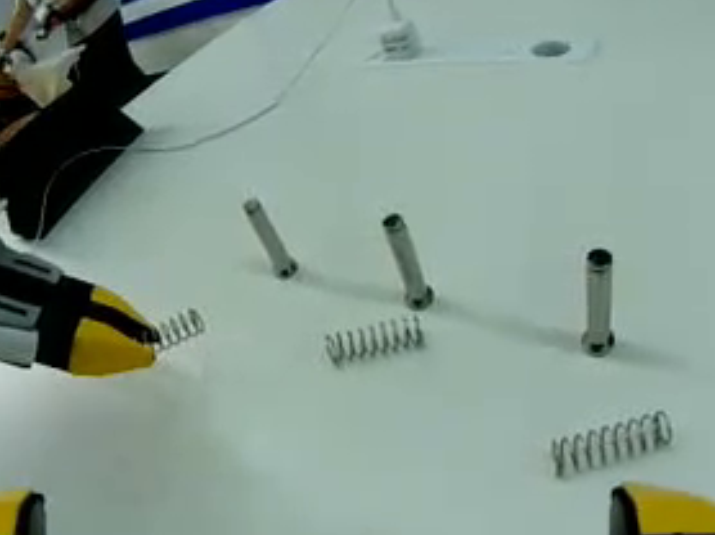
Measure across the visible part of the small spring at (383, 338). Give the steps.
True size ≈ 5.5 cm
Opposite edges: (325, 352), (423, 329)
Size in pixels = √((423 − 325)² + (352 − 329)²) = 101 px
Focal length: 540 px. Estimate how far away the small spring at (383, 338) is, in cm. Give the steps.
Depth = focal length × true size / size in pixels = 540 × 5.5 / 101 = 29.4 cm
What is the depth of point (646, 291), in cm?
24.7
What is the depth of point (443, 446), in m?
0.230
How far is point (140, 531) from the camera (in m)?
0.243
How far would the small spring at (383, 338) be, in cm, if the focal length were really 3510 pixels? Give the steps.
Depth = focal length × true size / size in pixels = 3510 × 5.5 / 101 = 191.1 cm
